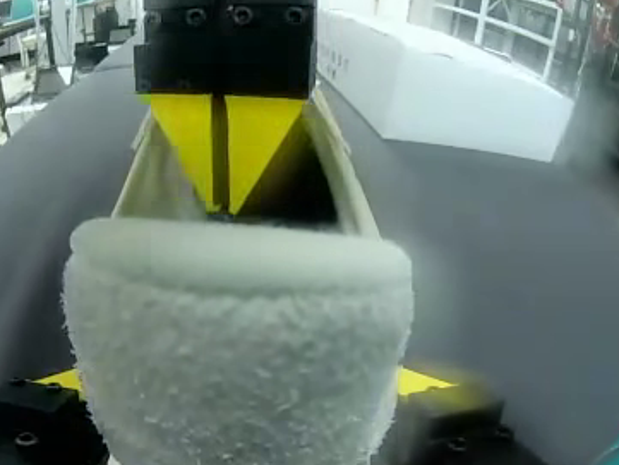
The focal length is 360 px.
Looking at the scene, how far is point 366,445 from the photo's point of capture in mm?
63

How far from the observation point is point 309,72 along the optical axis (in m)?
0.079

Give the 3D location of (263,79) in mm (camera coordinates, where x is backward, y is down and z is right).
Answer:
(-80, -36, -10)

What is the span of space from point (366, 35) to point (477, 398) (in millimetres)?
401

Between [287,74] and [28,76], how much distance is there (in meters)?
4.288

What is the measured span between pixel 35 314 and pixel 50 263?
0.037 meters

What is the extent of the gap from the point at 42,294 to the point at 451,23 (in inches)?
217.37

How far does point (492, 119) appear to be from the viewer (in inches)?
14.49

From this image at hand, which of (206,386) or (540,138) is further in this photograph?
(540,138)

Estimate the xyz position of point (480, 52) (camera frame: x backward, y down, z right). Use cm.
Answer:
(-53.7, -31.3, 31.8)

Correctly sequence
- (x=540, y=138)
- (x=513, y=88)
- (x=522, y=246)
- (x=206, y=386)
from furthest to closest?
(x=540, y=138) > (x=513, y=88) > (x=522, y=246) > (x=206, y=386)

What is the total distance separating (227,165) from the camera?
0.103 metres

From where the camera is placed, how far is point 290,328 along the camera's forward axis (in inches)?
1.89

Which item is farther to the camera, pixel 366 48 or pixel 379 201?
pixel 366 48

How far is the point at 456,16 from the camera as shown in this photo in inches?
157.68

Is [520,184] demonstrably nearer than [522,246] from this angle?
No

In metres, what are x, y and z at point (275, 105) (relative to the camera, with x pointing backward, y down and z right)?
(-0.083, -0.030, -0.008)

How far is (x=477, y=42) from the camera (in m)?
3.497

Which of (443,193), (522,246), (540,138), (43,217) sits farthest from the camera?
(540,138)

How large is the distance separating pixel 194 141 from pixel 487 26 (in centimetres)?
469.4

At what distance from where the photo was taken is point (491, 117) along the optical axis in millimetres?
366

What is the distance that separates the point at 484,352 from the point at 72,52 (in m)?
2.279

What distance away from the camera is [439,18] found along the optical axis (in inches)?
165.07
